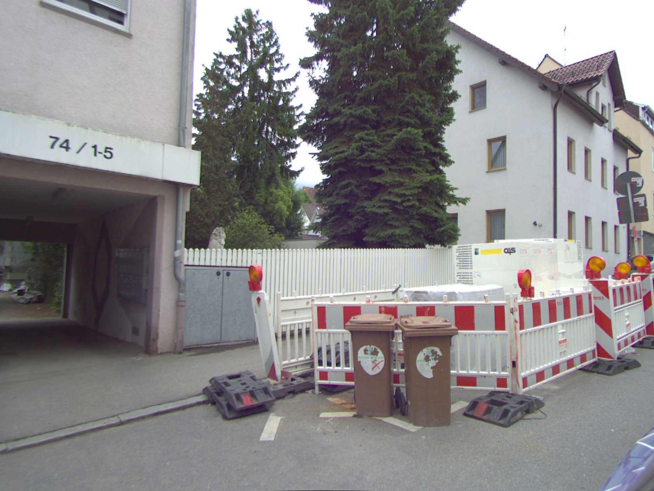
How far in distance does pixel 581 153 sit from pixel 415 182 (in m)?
10.7

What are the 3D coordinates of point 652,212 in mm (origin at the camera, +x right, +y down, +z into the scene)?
(20044, -1940, 25072)

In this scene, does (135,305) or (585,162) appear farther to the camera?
(585,162)

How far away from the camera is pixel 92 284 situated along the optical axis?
10.2m

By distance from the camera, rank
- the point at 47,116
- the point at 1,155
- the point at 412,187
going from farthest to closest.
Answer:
the point at 412,187, the point at 47,116, the point at 1,155

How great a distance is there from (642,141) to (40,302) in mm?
35491

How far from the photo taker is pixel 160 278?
6.03 m

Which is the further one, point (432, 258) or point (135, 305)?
point (432, 258)

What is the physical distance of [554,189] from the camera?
49.3 feet

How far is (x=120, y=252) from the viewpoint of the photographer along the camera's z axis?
25.0 feet

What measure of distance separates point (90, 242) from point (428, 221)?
908cm

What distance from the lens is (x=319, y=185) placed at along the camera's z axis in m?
13.2

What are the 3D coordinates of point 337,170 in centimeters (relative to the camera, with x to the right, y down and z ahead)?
(31, -212, 1187)

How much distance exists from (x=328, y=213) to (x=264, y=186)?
19018 millimetres

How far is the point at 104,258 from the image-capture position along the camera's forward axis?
372 inches

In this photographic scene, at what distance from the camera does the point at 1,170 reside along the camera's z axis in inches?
191

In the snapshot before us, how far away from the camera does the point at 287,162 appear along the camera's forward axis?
3624 cm

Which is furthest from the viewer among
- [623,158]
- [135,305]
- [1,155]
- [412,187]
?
[623,158]

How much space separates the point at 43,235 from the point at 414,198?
11173 mm

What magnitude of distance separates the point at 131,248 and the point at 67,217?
17.9 ft

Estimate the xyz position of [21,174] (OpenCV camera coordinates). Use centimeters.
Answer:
(-376, -84, 496)

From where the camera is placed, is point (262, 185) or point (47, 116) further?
point (262, 185)

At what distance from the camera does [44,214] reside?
1052 cm
